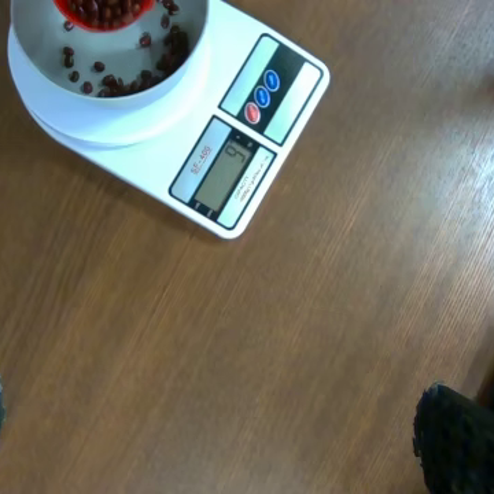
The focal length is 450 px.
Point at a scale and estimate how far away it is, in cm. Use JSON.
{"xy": [198, 146], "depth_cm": 32.5}
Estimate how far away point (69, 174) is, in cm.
34.6
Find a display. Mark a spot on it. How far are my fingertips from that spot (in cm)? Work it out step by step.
Where the fingertips would meet: at (211, 405), depth ~ 9.5 cm
Display: at (229, 165), depth ~ 32.8 cm
Ahead = object depth - fingertip depth = 32.8 - 9.5 = 23.3 cm
Right of the fingertips ~ 1.1 cm
Down from the fingertips ~ -9.4 cm
Total distance = sqrt(ahead**2 + right**2 + down**2) = sqrt(23.3**2 + 1.1**2 + (-9.4)**2) = 25.1 cm
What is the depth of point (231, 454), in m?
0.33
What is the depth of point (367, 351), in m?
0.34
